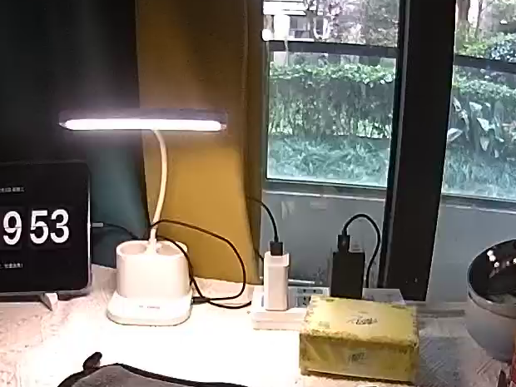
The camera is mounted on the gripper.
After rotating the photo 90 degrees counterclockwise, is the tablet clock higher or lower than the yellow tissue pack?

lower

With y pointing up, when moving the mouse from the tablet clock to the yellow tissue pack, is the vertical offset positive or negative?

negative

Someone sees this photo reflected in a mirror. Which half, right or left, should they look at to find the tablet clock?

right

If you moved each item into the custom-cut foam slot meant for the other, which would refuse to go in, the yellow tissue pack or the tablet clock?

the tablet clock

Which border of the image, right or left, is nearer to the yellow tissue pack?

right

